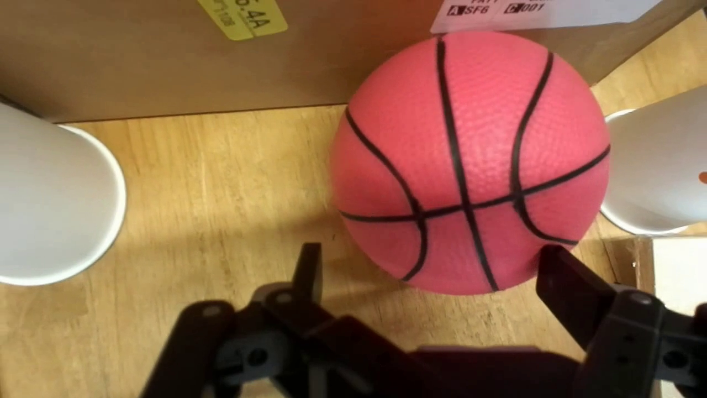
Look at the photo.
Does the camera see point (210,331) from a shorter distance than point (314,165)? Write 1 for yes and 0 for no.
1
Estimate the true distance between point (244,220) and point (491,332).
15.7 cm
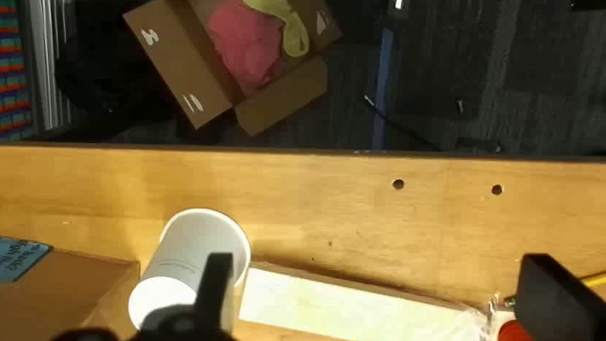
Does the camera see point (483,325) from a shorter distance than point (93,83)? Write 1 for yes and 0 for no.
1
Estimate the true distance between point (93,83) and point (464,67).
94.2 cm
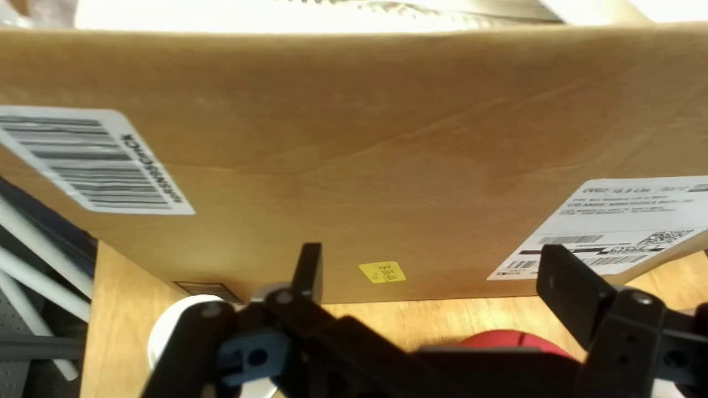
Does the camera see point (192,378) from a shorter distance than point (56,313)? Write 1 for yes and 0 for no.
1
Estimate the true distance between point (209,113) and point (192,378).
7.6 cm
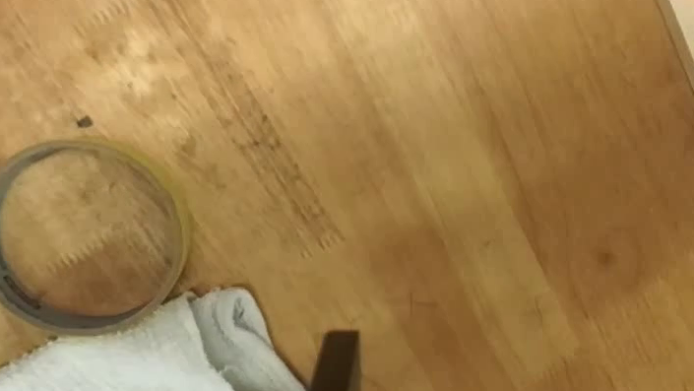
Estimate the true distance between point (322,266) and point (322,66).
9.1 cm
